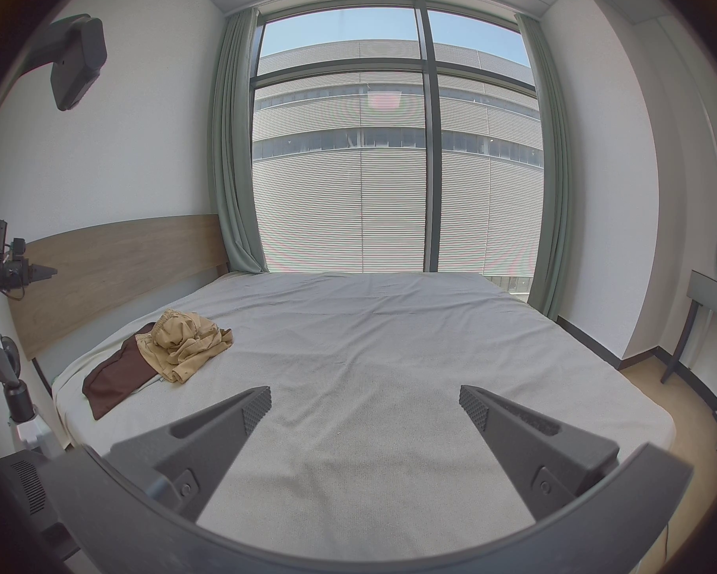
**Question:** What distance separates pixel column 346, row 284 from the camera in cm? Leave out the unit.
**Answer:** 119.7

**Question:** Please tell me the depth of pixel column 223, row 223 as seen from the camera. In cm, please. Leave out the unit.
**Answer:** 130.6

**Question:** Tell me: pixel column 271, row 346 or pixel column 326, row 229, which is nearer the camera?
**Answer:** pixel column 271, row 346

**Question:** Tell me the distance from the viewpoint to pixel column 524, row 145. In cm, please. Leave out the unit.
**Answer:** 109.5

**Question:** Is the camera more than 54 centimetres away from pixel column 229, row 282? Reply YES or NO.
**Answer:** YES.

